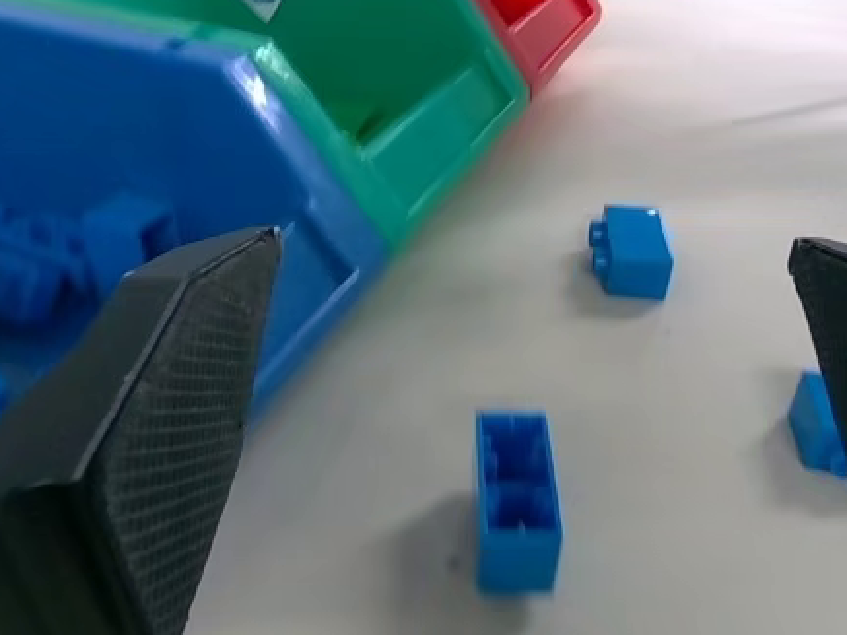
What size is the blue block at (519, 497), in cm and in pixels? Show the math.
Real size ≈ 3.6 cm
Endpoints: (519, 414), (519, 593)
Size in the image = 593 - 414 = 179 px
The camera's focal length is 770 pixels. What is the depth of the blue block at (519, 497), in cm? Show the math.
Distance from the camera = focal length * real size / size in the image = 770 * 3.6 / 179 = 15.5 cm
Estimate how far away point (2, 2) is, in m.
0.209
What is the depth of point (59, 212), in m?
0.234
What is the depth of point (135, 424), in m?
0.061
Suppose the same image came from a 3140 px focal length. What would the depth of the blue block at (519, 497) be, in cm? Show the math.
Distance from the camera = focal length * real size / size in the image = 3140 * 3.6 / 179 = 63.2 cm
